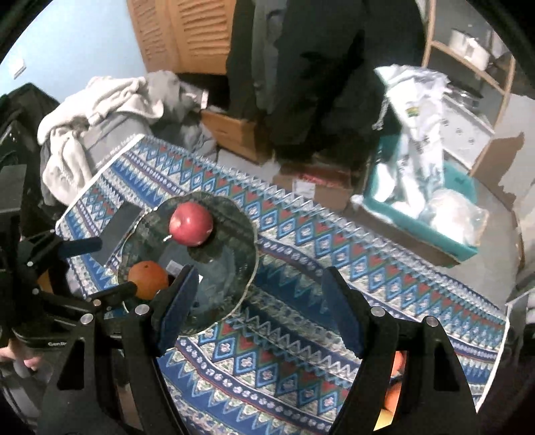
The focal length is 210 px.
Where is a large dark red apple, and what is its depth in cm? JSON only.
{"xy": [190, 224], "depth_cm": 31.2}
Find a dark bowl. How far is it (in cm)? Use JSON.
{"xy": [225, 262], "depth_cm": 32.8}
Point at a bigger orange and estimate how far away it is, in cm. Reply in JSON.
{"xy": [147, 275], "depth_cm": 27.5}
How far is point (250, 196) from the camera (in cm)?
38.3
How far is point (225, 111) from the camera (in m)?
0.863
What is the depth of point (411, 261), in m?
0.277
